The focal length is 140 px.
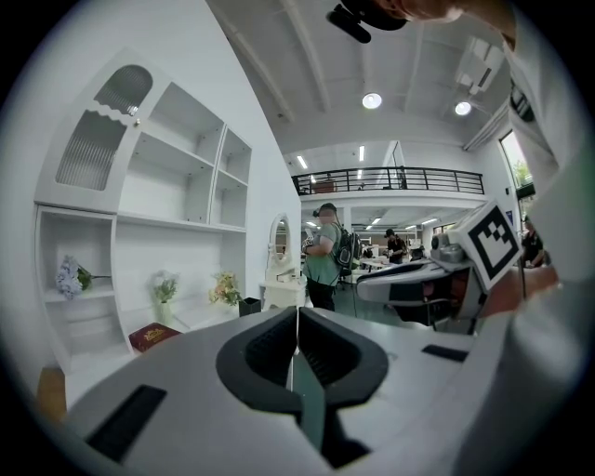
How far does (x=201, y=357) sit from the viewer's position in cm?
4.4

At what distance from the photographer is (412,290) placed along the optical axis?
4.46 inches

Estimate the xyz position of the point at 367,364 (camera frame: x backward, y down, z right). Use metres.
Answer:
(-0.043, 0.049, 0.029)

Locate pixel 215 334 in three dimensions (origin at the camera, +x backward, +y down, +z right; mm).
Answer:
(-62, 49, -43)

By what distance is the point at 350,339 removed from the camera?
6.2 cm

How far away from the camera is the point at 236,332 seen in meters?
0.066

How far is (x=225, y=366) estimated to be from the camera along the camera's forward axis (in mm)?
41

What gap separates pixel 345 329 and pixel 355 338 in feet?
0.035

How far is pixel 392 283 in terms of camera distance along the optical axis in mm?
127

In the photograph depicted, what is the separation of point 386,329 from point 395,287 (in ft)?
0.263

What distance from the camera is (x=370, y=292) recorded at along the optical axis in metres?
0.147

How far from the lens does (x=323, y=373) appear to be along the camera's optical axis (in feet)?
0.239

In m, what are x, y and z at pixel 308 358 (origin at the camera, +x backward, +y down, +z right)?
(-0.086, 0.084, 0.009)

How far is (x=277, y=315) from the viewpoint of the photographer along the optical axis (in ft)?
0.294

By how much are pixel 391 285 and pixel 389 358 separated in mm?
104
